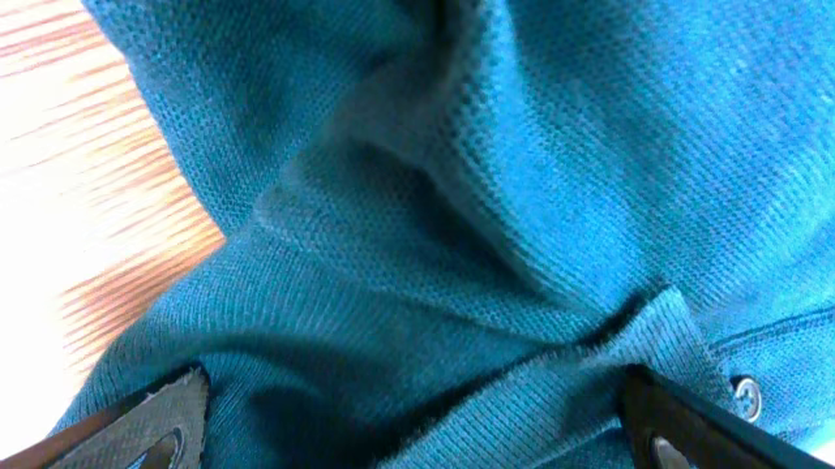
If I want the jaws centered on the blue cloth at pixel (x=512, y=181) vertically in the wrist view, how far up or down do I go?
up: 4.9 cm
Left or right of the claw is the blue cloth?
right
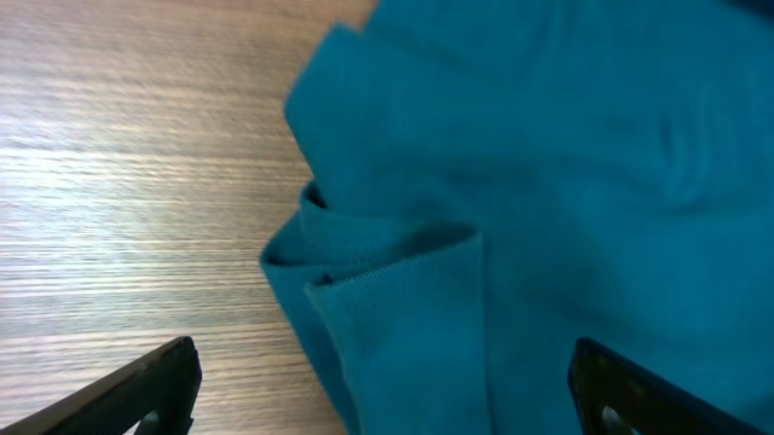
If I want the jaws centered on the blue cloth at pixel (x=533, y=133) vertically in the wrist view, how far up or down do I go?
up: 2.5 cm
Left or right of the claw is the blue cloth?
right
